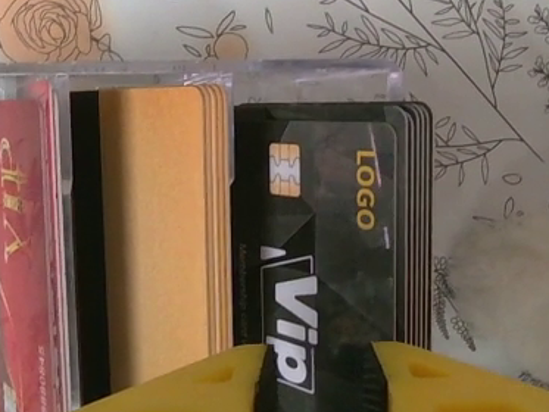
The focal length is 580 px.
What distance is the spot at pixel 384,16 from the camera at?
About 16.9 centimetres.
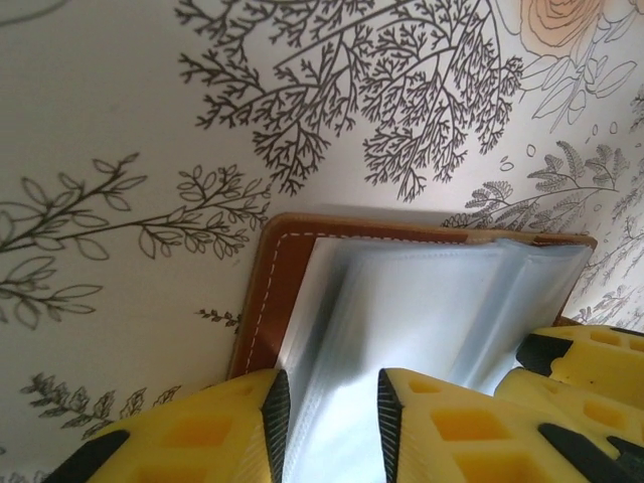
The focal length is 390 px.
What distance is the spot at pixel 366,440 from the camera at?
About 12.5 centimetres.
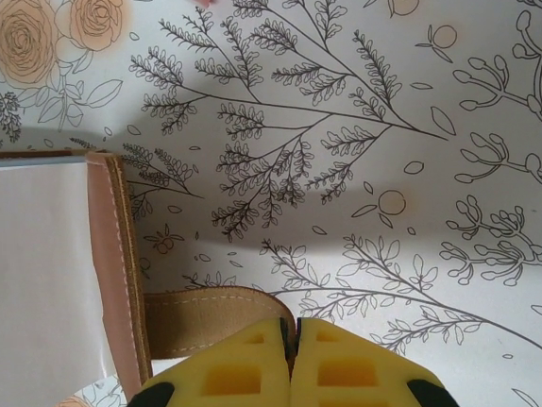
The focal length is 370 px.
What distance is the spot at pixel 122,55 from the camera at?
About 15.0 centimetres.
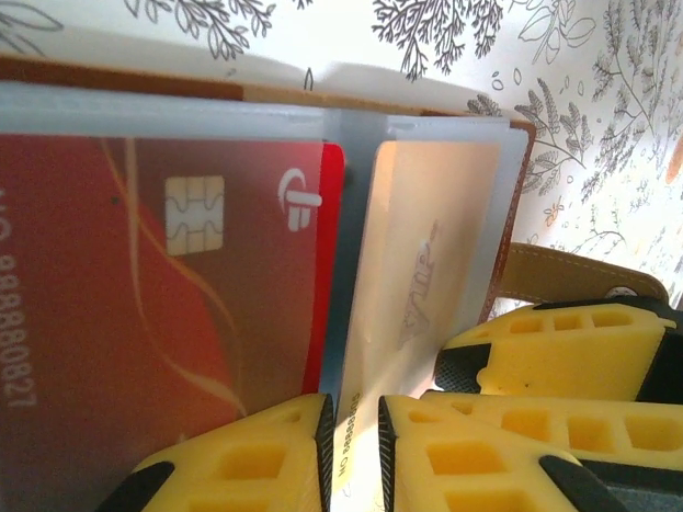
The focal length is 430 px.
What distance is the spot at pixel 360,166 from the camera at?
About 7.6 centimetres.
